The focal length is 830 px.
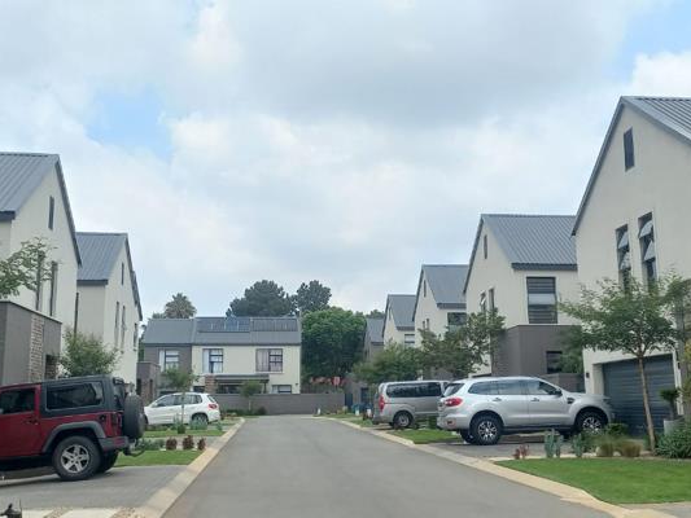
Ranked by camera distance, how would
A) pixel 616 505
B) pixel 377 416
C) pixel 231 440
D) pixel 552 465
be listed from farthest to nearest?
pixel 377 416 → pixel 231 440 → pixel 552 465 → pixel 616 505

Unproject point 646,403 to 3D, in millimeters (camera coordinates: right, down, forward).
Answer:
(6765, 3251, 18562)

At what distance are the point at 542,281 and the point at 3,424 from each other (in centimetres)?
2261

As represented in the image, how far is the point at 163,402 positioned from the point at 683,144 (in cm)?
2414

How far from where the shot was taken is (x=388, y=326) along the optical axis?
64.4 metres

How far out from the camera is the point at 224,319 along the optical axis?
71462 mm

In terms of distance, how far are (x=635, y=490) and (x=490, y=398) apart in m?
9.80

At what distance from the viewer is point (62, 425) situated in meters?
15.2

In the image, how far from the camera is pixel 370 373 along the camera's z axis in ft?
149

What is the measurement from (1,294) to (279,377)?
54839 mm

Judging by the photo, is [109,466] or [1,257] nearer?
[109,466]

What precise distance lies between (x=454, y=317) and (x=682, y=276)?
2718 cm

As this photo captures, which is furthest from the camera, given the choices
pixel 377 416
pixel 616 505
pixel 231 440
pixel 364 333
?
pixel 364 333

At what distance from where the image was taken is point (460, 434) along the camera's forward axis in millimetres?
23148

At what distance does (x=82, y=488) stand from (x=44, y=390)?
102 inches

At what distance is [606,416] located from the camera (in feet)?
73.4

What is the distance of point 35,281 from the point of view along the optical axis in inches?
566

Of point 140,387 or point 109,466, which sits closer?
point 109,466

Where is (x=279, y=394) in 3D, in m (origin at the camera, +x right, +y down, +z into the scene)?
(-5.16, 10.58, 64.51)

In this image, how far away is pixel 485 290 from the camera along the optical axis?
36.5m

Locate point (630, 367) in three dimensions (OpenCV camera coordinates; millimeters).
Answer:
(7996, 3035, 23137)

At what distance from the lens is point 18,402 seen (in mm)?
15436
